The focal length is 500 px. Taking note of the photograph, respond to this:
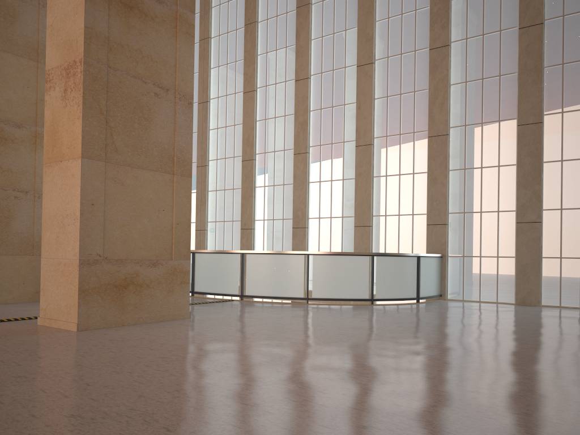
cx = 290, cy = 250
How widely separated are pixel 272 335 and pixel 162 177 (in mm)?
4746

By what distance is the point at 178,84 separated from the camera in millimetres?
12227

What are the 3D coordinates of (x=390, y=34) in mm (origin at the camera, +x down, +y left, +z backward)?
(-9111, -4250, -21189)

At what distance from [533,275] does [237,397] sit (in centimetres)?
1515

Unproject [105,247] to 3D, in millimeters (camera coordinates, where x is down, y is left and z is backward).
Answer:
(-54, 3932, -10657)

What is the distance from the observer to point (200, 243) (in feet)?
89.8

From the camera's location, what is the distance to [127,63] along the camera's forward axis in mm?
11083

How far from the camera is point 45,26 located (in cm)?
1625

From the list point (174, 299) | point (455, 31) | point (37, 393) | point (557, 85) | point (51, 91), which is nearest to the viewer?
point (37, 393)

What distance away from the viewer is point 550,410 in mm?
5334

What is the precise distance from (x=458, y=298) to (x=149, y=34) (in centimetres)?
1417

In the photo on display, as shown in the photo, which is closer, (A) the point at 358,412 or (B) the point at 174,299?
(A) the point at 358,412

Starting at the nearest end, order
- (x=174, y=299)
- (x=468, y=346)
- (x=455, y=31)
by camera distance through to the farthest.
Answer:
1. (x=468, y=346)
2. (x=174, y=299)
3. (x=455, y=31)

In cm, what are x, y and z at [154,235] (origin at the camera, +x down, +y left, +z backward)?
(-34, 317, -1171)

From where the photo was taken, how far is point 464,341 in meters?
9.75

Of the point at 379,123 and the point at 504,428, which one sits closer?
the point at 504,428

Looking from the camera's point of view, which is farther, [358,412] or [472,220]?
[472,220]

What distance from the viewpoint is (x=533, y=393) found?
6.01 m

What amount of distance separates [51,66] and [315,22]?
15.5 metres

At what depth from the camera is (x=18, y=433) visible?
438cm

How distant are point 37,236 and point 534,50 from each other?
1812cm

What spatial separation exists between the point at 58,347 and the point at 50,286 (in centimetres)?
283

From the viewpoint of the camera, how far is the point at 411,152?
20.5 meters
